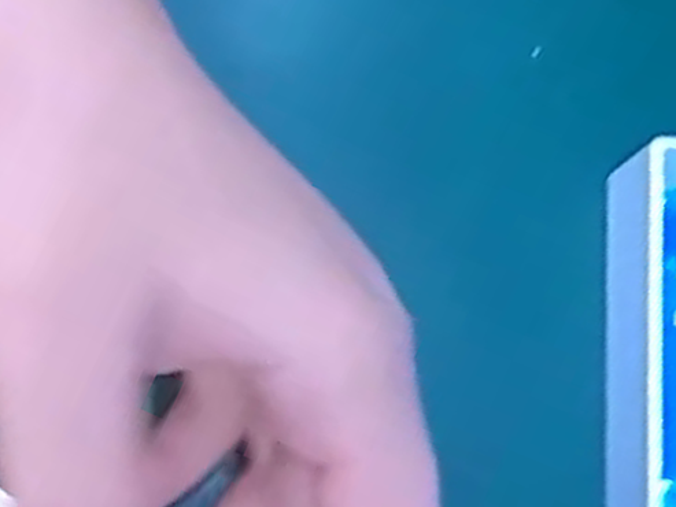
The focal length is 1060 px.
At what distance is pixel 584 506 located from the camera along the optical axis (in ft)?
2.103

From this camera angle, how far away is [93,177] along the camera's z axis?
6.07 inches

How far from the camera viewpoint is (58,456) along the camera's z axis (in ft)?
0.457

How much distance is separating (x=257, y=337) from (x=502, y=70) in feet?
1.576

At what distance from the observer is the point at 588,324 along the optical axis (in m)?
0.639

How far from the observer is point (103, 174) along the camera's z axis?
0.508 feet

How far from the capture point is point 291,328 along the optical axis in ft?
0.541

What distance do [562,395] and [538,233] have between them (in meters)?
0.096

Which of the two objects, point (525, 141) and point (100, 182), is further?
point (525, 141)

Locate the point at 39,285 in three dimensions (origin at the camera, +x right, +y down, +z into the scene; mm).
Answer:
(-43, 5, 148)

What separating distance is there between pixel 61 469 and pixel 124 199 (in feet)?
0.132

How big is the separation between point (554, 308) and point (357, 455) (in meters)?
0.492

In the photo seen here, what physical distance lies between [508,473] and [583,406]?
6.1 centimetres

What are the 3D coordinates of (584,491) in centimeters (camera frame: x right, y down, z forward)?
(13.9, 13.6, 64.2)

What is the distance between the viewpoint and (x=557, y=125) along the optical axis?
0.612 m

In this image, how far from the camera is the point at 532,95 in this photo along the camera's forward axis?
61.2 centimetres

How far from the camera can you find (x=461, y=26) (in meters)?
0.627

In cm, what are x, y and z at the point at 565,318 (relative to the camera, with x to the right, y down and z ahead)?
(13.0, 3.7, 64.3)

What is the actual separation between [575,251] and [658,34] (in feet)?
0.440
